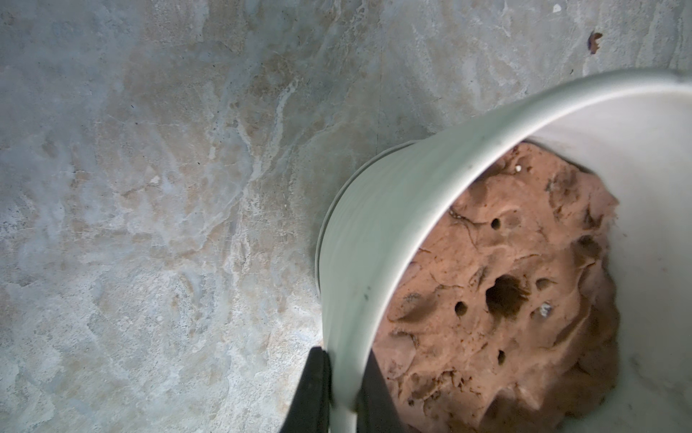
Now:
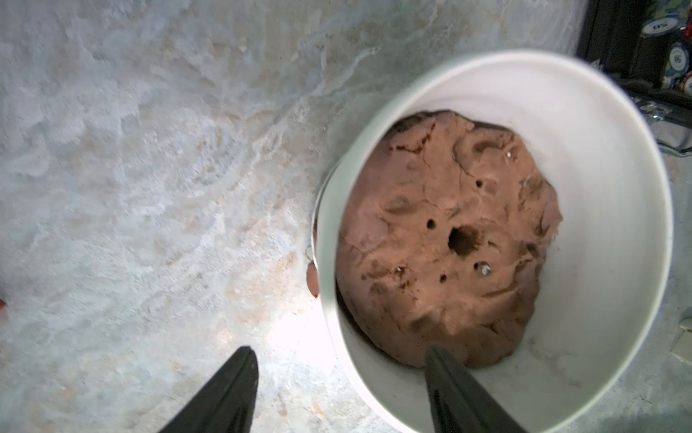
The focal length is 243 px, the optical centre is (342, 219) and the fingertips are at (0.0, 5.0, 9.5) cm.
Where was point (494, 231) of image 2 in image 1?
[538, 266]
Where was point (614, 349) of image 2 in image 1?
out of view
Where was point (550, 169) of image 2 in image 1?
[579, 154]
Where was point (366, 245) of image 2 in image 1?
[396, 371]
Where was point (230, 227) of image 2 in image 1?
[248, 355]
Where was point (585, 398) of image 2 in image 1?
out of view
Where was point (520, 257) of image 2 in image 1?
[579, 269]
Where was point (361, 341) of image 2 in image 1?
out of view
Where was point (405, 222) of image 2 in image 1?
[430, 327]
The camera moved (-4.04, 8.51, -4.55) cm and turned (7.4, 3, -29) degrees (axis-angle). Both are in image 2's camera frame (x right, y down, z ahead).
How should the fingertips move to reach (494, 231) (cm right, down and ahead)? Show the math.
In image 1: (538, 266)
Lens distortion: small
Corrected for the turn = (538, 266) rotated by (-7.4, -3, 29) degrees = (474, 385)
Parallax in y = 385 - 231 = 154 px
Pixels from centre = 385 - 219 = 166 px
Depth = (focal length × move down - pixels from centre × move ahead) / parallax = (243 × 8.51 - 166 × (-4.55)) / 154 = (2067.93 - (-755.3)) / 154 = 2823.23 / 154 = 18.3 cm
Right of the camera = (x - centre x) × depth / focal length = (494 - 342) × 18.3 / 243 = 11.4 cm
Down from the camera = (y - centre y) × depth / focal length = (231 - 219) × 18.3 / 243 = 0.9 cm
From the fingertips = (right, down, depth) - fingertips = (11.4, 0.9, 18.3) - (0.0, 5.0, 9.5) = (11.4, -4.1, 8.8) cm
Is that point where the fingertips would close? no
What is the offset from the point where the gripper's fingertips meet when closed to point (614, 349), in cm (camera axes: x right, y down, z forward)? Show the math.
In image 1: out of view, so can't triangulate
Estimated depth ≈ 15.1 cm
Right of the camera ≈ 17.0 cm
Down from the camera ≈ 7.6 cm
From the fingertips = (right, down, depth) - fingertips = (17.0, 7.6, 15.1) - (0.0, 5.0, 9.5) = (17.0, 2.6, 5.6) cm
Is that point where the fingertips would close? no
